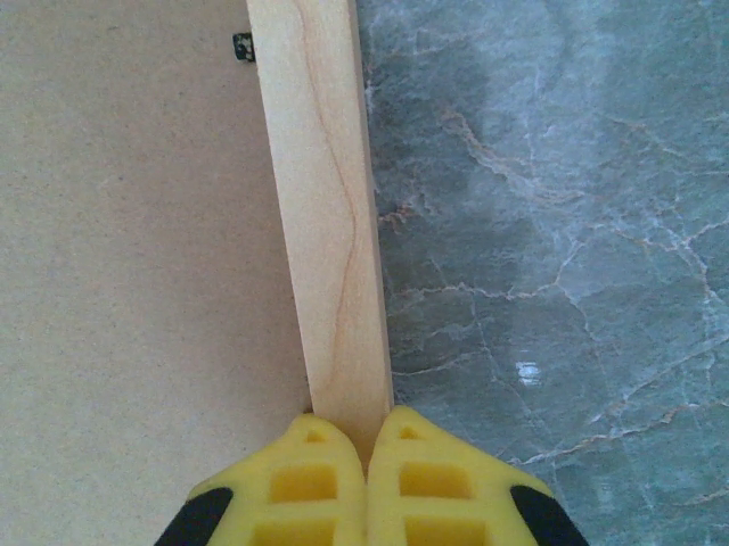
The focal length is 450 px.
what depth is the spot at [655, 156] at
Report lengths in centimeters.
about 8.2 centimeters

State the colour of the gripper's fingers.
The gripper's fingers are yellow.

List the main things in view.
Gripper fingers, wooden strip, brown board, veined stone-look surface, small dark piece

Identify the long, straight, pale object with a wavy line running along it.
A strip of wood

Does the gap between the lens and the spot at [144, 325] exceed 6 centimeters?
yes

what is distance of the wavy grain at [329, 229] to the camera
Report lengths in centimeters.
about 7.9 centimeters

Which has the lower depth value, the spot at [493, 373] or the spot at [352, 456]?
the spot at [352, 456]

